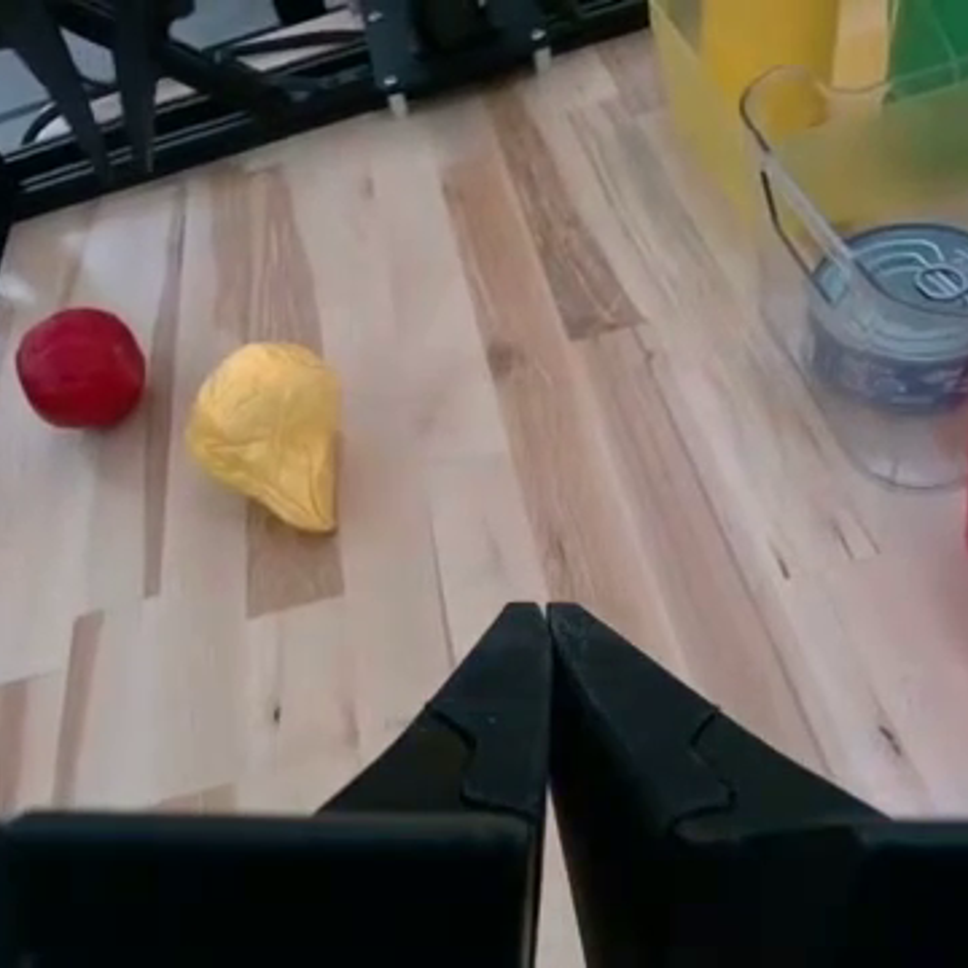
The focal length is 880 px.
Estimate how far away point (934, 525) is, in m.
0.35
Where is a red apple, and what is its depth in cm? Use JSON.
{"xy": [79, 358], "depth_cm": 45.7}
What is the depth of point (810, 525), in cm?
36.0
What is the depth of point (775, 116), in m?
0.49
